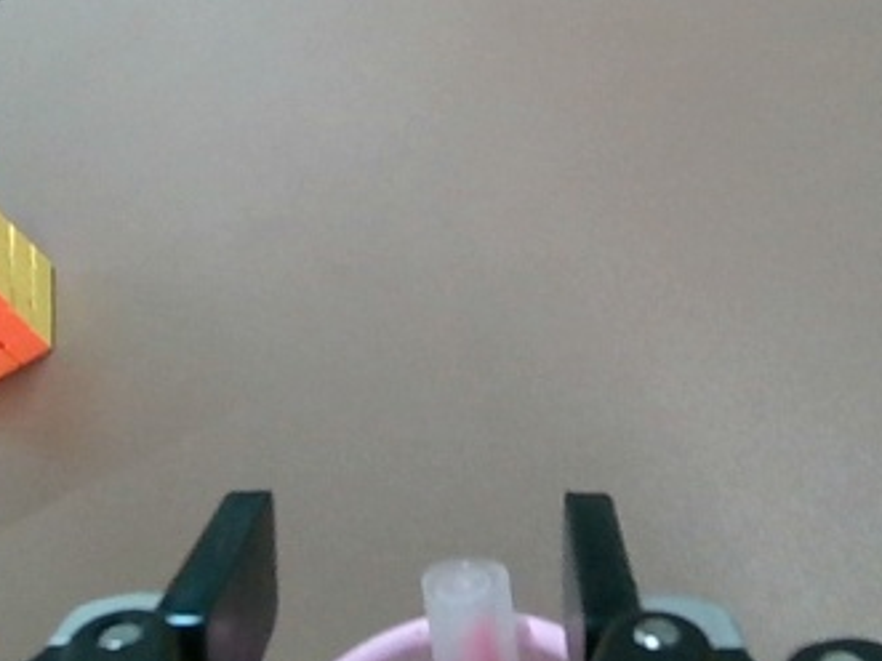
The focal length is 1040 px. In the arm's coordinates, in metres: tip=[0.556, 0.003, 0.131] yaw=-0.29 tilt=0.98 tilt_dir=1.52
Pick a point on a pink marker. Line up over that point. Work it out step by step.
Pink marker: at (470, 614)
Spot straight below the gripper: (446, 626)
Gap right in the picture ≈ 0.005 m
Gap up in the picture ≈ 0.001 m
Picture right, in the arm's axes = (cos(yaw), sin(yaw)) = (cos(-0.29), sin(-0.29)) = (0.958, -0.286)
Picture up, in the arm's axes = (-sin(yaw), cos(yaw)) = (0.286, 0.958)
Move = gap right × picture right + gap up × picture up = 0.005 × (0.958, -0.286) + 0.001 × (0.286, 0.958) = (0.005, 0.000) m
Goal = tip + move = (0.556, 0.003) + (0.005, 0.000) = (0.561, 0.003) m
Length of the move = √(0.005² + 0.000²) = 0.005 m
Lined up before the move (within 0.02 m)? 0.005 < 0.02, so yes
